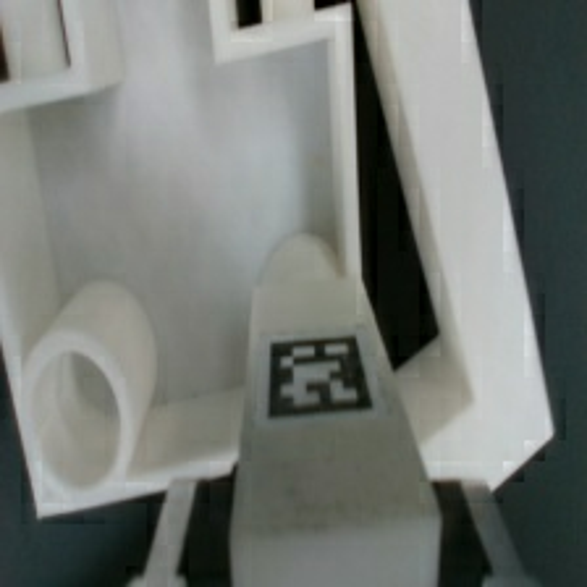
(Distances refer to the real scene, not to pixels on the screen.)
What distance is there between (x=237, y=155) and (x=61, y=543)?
0.112 meters

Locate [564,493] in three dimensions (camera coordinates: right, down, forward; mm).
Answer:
(108, 47, 168)

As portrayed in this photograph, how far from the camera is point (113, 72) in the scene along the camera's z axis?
4.90 inches

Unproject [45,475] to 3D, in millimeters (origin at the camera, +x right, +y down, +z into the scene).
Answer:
(-78, 32, 128)

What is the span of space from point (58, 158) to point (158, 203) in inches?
1.27

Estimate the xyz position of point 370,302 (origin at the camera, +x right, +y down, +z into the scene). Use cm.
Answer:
(2.7, 0.3, 15.0)

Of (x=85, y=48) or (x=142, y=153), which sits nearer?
(x=85, y=48)

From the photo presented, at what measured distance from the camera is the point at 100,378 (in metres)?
0.146

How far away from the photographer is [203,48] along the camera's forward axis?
131 millimetres

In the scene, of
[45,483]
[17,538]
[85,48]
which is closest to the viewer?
[85,48]

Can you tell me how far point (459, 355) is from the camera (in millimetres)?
128

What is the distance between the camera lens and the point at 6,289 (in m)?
0.120

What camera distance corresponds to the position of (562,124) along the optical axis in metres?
0.141

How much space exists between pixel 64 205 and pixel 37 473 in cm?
4.9

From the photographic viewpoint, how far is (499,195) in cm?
11.4

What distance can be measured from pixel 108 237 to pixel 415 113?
101 millimetres

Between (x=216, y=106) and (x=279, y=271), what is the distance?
36 millimetres

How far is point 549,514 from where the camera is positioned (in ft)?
0.555

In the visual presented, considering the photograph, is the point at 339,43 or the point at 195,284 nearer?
the point at 339,43

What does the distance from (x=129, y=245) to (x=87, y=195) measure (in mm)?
16

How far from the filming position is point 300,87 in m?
0.134

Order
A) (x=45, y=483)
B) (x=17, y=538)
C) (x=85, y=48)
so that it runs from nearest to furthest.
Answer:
(x=85, y=48)
(x=45, y=483)
(x=17, y=538)

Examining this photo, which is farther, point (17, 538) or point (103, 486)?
point (17, 538)
